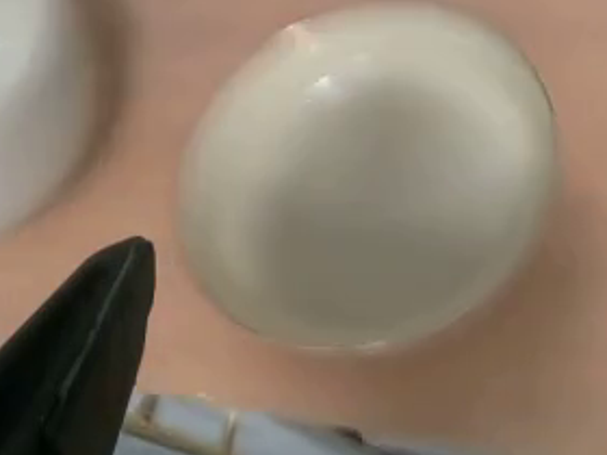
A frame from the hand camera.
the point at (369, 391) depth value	258 millimetres
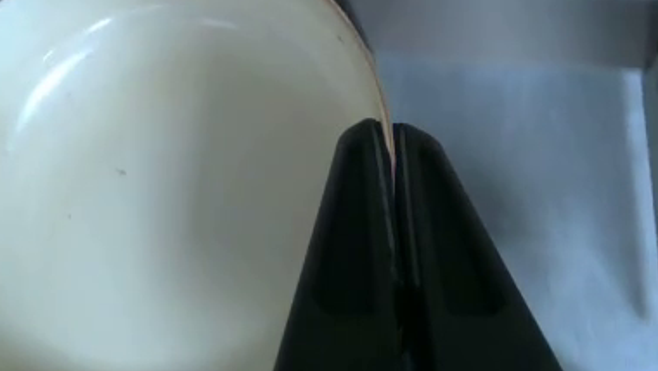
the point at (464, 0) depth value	807 millimetres
